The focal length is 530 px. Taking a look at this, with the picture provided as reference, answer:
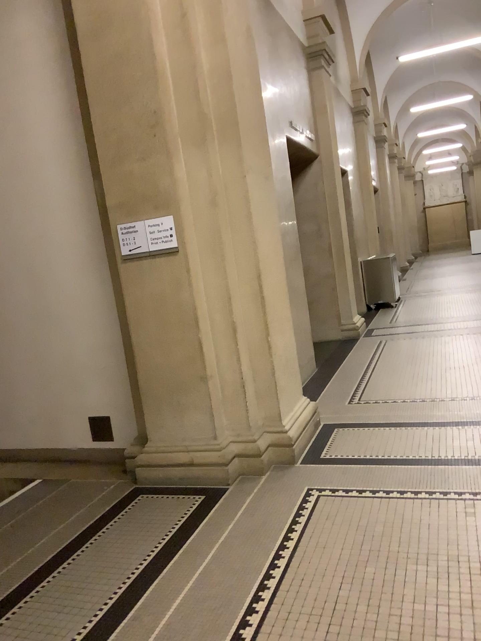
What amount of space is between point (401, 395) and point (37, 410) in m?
3.16

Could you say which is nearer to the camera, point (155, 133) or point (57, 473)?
point (155, 133)

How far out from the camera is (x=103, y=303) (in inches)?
161

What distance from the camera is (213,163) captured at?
3580 millimetres

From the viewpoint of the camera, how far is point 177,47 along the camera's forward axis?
3441mm

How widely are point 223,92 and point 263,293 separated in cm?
139

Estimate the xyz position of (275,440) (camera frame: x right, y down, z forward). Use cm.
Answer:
(24, 85, 373)

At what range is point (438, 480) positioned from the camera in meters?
3.15

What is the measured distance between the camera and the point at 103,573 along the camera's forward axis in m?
2.69

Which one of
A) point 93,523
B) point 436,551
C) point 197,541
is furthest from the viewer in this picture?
point 93,523

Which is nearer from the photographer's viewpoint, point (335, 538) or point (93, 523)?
point (335, 538)

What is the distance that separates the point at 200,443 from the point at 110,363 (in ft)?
3.37

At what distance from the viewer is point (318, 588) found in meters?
2.33

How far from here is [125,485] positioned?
379cm

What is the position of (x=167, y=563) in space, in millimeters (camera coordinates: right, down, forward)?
(-371, 1233, 2691)

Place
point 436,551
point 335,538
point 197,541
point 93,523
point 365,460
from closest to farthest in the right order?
point 436,551, point 335,538, point 197,541, point 93,523, point 365,460

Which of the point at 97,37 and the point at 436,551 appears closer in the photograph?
the point at 436,551

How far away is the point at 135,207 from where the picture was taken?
3.52 meters

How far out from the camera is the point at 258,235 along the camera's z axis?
12.1 ft

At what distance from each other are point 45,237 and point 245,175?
1683 mm

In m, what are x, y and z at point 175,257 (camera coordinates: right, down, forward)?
(-0.43, -0.40, 3.50)

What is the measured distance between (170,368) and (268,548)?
4.59 ft

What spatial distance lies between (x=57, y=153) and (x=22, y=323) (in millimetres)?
1414
